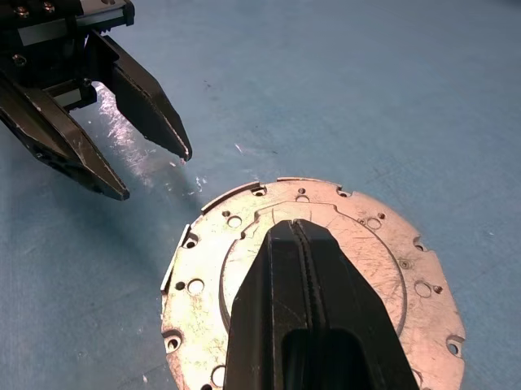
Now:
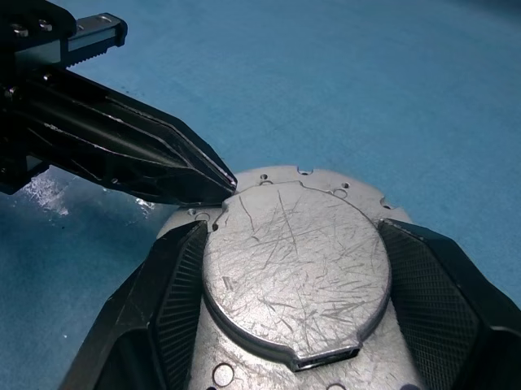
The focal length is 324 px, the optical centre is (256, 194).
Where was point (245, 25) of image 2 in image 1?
[323, 40]
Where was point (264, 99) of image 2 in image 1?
[322, 110]
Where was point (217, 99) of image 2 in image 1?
[280, 105]
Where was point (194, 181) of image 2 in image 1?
moved
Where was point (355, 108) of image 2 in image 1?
[411, 129]
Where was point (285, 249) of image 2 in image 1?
hidden
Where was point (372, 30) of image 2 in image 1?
[454, 53]
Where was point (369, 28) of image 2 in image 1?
[451, 51]
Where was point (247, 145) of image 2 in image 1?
[296, 149]
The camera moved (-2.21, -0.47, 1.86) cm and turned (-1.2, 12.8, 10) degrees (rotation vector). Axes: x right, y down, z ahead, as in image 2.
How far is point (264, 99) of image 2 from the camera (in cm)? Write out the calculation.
In image 1: (322, 110)
Lens distortion: small
With the camera's turn undone = (322, 110) rotated by (1.2, -12.8, -10) degrees = (233, 100)
Disparity in x = 233 - 264 = -31 px
Pixels from centre = 233 - 256 = -23 px
Depth = (focal length * move right - pixels from centre * move ahead) / disparity = (324 * (-2.21) - (-23) * 1.86) / (-31) = (-716.04 - (-42.78)) / (-31) = -673.26 / (-31) = 21.7 cm
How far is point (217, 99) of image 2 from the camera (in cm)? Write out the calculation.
In image 1: (280, 105)
Lens distortion: small
With the camera's turn undone = (280, 105) rotated by (1.2, -12.8, -10) degrees = (191, 100)
Disparity in x = 191 - 217 = -26 px
Pixels from centre = 191 - 256 = -65 px
Depth = (focal length * move right - pixels from centre * move ahead) / disparity = (324 * (-2.21) - (-65) * 1.86) / (-26) = (-716.04 - (-120.9)) / (-26) = -595.14 / (-26) = 22.9 cm
